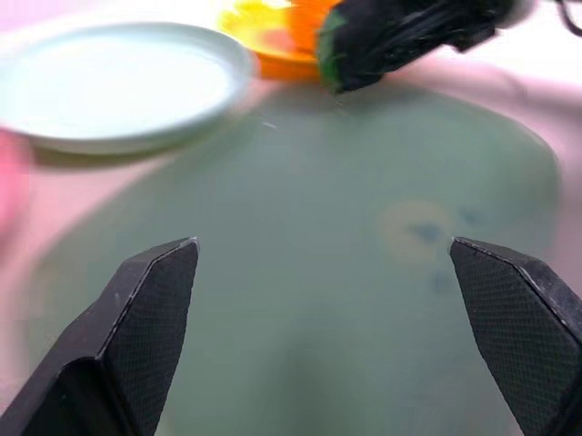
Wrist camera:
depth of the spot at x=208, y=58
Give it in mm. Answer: Around 326 mm.
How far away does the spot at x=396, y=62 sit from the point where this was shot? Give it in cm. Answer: The spot at x=396, y=62 sits about 25 cm away.
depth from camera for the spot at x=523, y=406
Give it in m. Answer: The camera is 0.07 m from the spot at x=523, y=406.
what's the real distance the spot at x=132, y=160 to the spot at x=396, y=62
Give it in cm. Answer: I get 19 cm.
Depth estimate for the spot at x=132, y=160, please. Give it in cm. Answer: About 23 cm.
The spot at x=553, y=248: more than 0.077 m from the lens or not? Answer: yes
